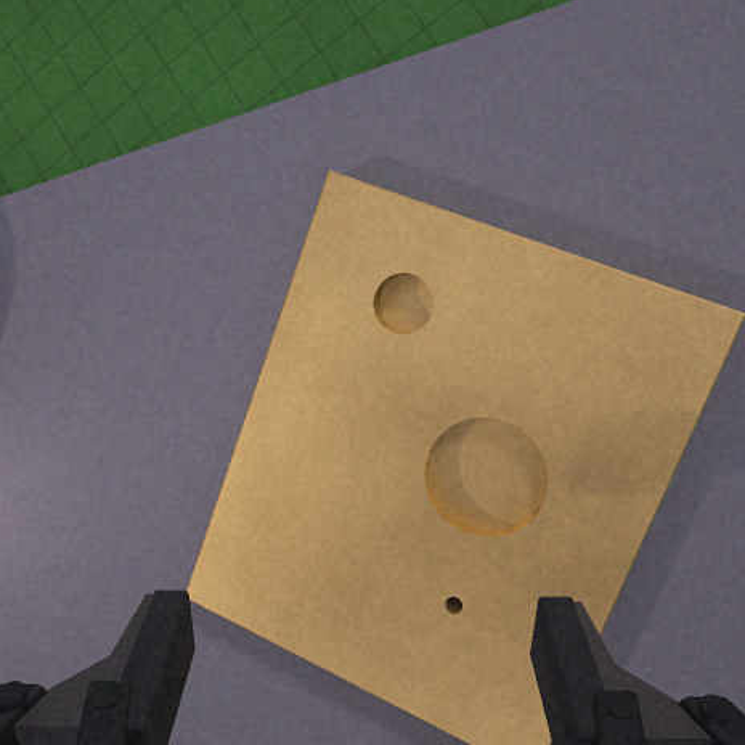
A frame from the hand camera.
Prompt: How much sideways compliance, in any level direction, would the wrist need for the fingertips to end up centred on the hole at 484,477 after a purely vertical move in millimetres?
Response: approx. 28 mm

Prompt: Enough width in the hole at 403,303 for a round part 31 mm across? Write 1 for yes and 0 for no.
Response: 0

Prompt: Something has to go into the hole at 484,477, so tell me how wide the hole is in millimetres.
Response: approx. 30 mm

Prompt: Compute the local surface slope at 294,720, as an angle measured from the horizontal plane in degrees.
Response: approx. 0 deg

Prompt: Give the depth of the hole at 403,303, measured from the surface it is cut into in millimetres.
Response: approx. 7 mm

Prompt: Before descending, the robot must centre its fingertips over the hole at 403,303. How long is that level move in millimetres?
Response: approx. 62 mm

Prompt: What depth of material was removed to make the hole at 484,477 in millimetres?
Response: approx. 5 mm

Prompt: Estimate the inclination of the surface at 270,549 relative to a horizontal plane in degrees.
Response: approx. 0 deg

